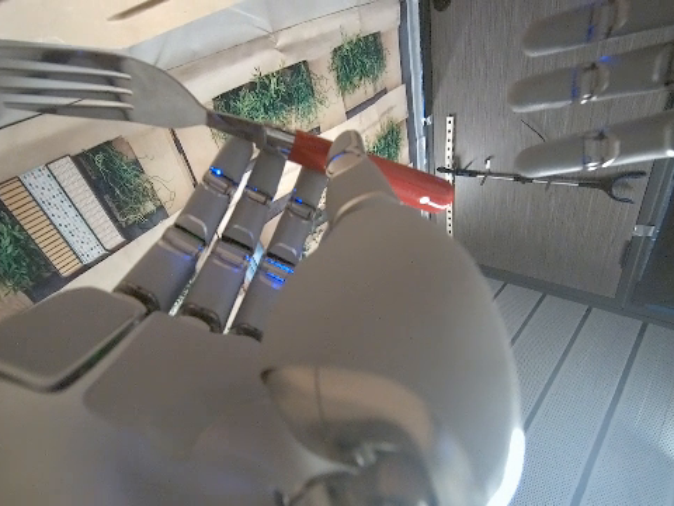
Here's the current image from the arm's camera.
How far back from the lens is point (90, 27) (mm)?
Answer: About 187 mm
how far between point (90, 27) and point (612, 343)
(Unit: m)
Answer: About 2.129 m
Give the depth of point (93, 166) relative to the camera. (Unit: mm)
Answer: About 391 mm
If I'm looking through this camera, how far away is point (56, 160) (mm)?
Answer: About 358 mm
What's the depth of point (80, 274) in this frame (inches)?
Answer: About 15.4 in
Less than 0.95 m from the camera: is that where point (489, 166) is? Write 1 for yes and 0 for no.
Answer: 0
